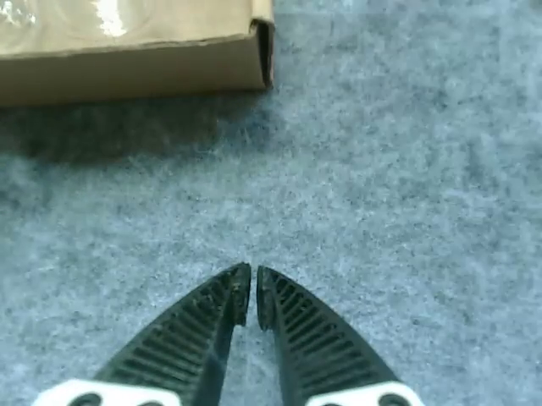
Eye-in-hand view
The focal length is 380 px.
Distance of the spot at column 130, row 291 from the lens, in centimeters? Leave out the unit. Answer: 13.7
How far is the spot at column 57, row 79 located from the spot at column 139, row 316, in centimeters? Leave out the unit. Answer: 8.5
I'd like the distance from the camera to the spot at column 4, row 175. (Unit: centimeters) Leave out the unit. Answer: 14.5
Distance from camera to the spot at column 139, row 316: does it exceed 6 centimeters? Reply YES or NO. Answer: YES
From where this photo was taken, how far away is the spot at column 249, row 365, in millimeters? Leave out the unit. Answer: 131
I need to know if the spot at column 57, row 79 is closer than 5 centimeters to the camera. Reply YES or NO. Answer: NO
